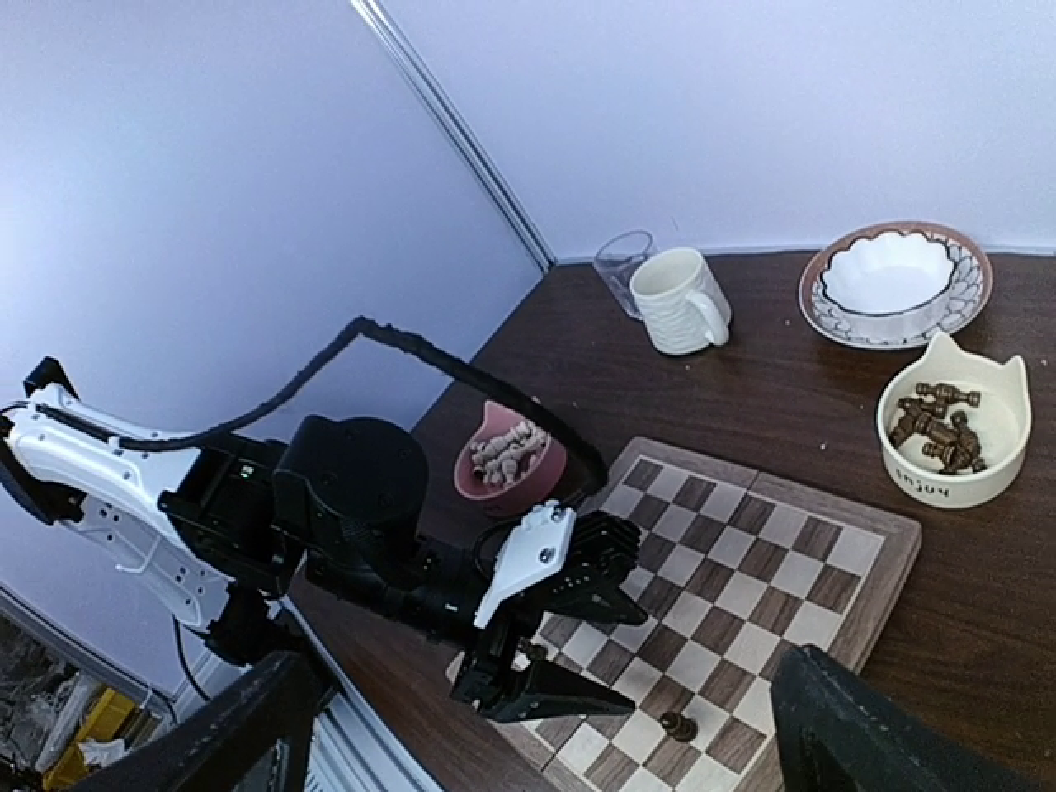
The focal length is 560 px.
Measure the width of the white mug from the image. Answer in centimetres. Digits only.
9.3
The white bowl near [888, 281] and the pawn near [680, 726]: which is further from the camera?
white bowl
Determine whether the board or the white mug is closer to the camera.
board
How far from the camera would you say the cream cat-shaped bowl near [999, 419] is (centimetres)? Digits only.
33.4
